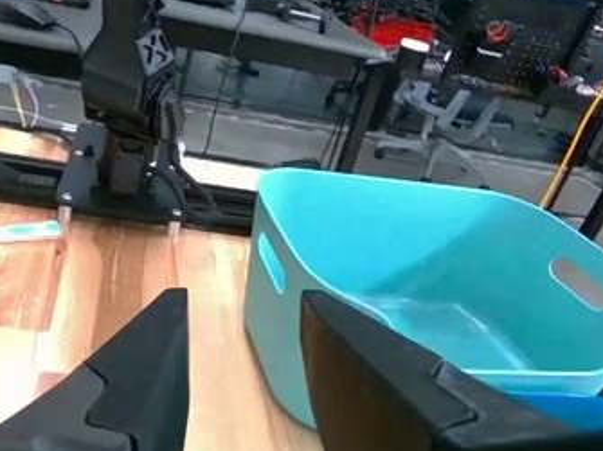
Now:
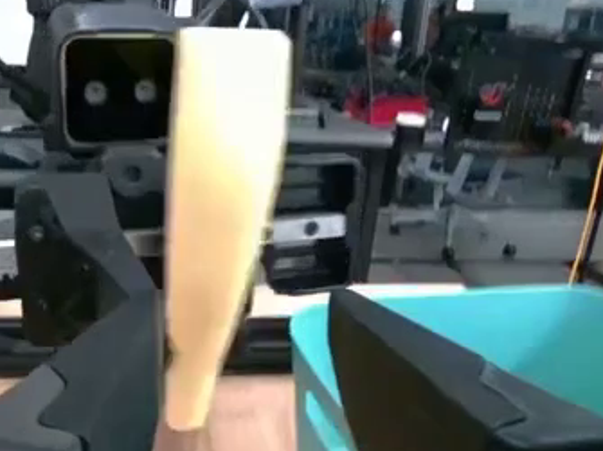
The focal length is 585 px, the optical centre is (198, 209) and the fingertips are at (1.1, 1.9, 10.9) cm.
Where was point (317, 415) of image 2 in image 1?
[268, 254]
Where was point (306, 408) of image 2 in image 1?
[259, 250]
